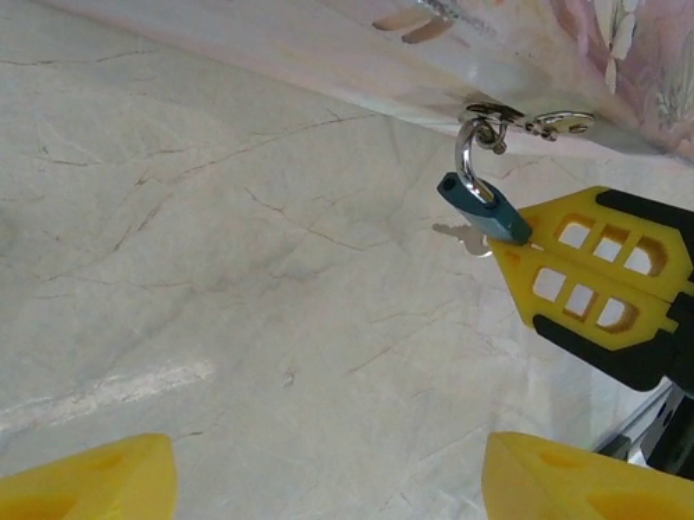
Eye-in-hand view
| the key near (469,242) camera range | 26.6 cm. |
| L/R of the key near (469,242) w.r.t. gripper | Right. |
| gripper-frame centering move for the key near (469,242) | Right by 7.0 cm, down by 3.9 cm. |
